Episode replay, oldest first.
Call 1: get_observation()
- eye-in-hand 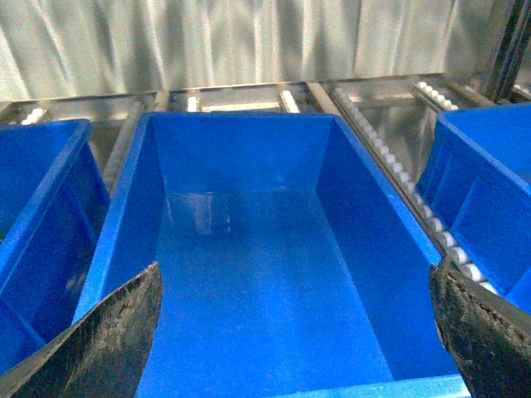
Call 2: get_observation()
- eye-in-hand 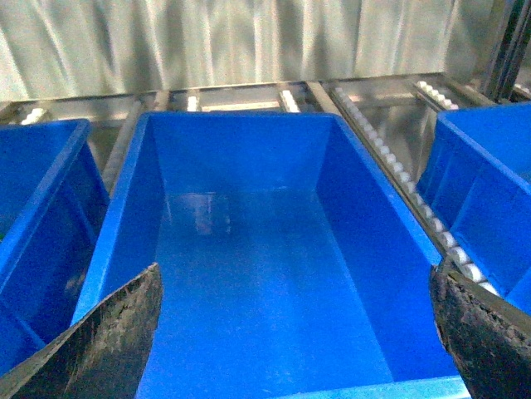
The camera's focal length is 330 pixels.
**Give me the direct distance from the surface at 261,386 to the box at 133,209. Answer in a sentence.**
They're about 273 millimeters apart.

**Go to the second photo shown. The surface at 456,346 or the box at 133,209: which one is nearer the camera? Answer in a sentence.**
I'd say the surface at 456,346.

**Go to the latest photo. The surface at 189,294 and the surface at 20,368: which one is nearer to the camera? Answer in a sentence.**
The surface at 20,368 is closest.

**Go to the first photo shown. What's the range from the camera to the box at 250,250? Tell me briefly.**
Estimated at 570 millimeters.

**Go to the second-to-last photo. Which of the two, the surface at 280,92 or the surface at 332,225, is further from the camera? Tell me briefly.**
the surface at 280,92

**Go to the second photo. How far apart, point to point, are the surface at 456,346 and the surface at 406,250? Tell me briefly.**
Around 321 millimeters.

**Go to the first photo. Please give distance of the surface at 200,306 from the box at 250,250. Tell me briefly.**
About 136 millimeters.

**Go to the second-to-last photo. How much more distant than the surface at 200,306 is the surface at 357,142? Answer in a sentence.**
Depth difference is 77 millimeters.

